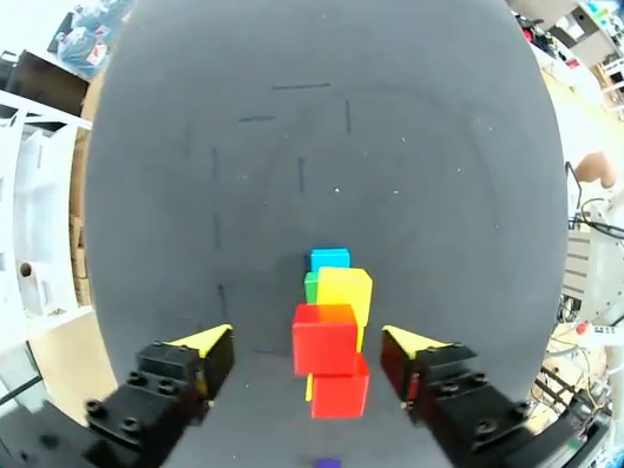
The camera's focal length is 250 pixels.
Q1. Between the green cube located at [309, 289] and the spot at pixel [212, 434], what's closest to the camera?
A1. The green cube located at [309, 289].

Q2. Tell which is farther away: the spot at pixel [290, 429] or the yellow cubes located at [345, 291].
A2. The spot at pixel [290, 429].

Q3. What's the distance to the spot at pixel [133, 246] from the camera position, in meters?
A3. About 0.230 metres.

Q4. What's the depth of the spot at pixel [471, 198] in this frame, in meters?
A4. About 0.218 metres.

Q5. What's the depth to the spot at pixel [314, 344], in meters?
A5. About 0.109 metres.

